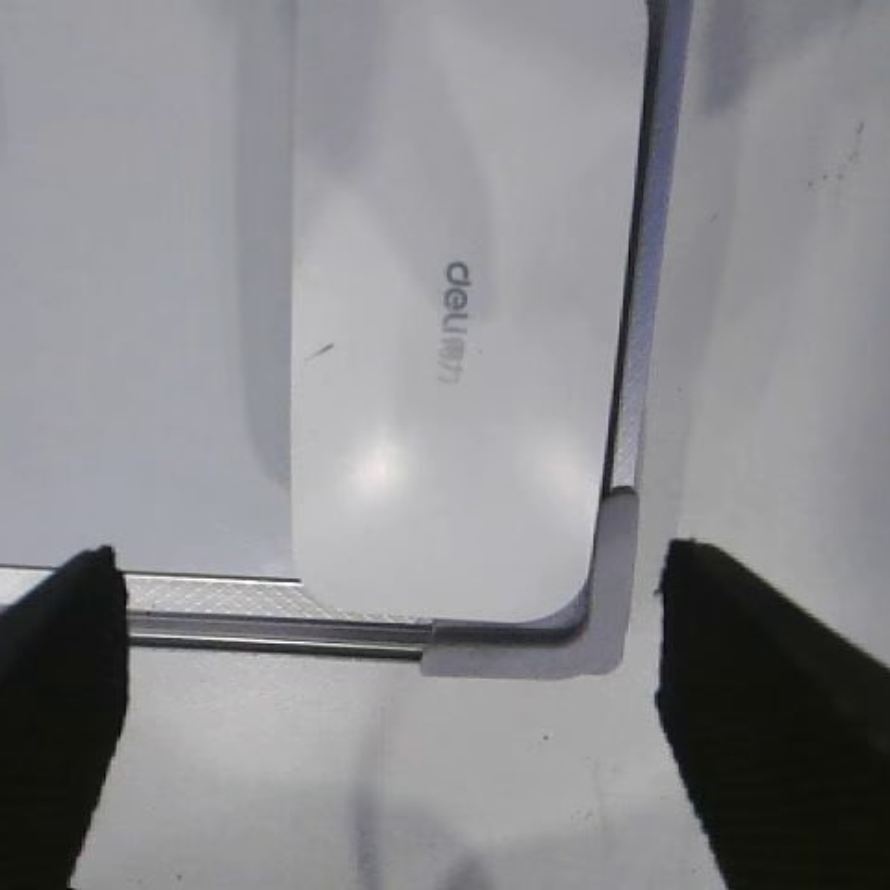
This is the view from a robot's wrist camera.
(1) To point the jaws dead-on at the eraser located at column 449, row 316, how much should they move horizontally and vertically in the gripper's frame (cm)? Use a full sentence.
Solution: The horizontal and vertical correction to target the eraser located at column 449, row 316 is 1.4cm right and 1.3cm up.
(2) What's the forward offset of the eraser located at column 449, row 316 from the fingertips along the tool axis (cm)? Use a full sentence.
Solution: The axial distance from the jaws to the eraser located at column 449, row 316 is 8.0cm.
